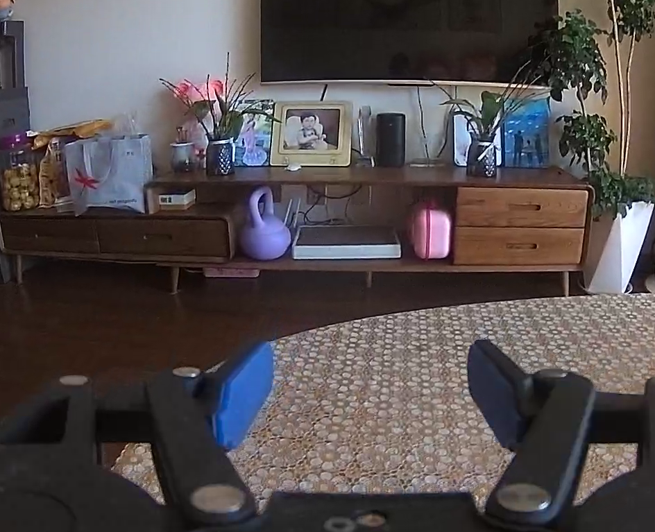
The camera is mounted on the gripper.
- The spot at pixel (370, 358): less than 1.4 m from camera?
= Yes
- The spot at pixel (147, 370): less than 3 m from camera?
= Yes
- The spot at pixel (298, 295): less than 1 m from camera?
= No
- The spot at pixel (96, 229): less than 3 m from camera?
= Yes
